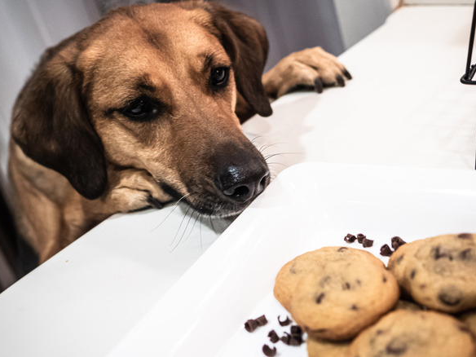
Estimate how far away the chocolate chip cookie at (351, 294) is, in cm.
40.5
